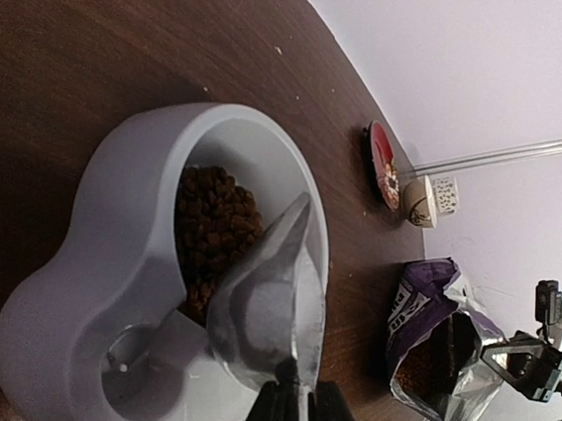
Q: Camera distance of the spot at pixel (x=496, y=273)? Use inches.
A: 31.5
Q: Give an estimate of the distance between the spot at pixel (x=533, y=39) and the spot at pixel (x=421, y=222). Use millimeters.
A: 462
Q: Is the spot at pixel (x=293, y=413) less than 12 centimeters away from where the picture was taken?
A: yes
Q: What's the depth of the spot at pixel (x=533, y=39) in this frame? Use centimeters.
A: 47.0
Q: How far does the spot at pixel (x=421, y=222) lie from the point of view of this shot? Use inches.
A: 25.9
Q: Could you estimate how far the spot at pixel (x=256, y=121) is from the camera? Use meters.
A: 0.178
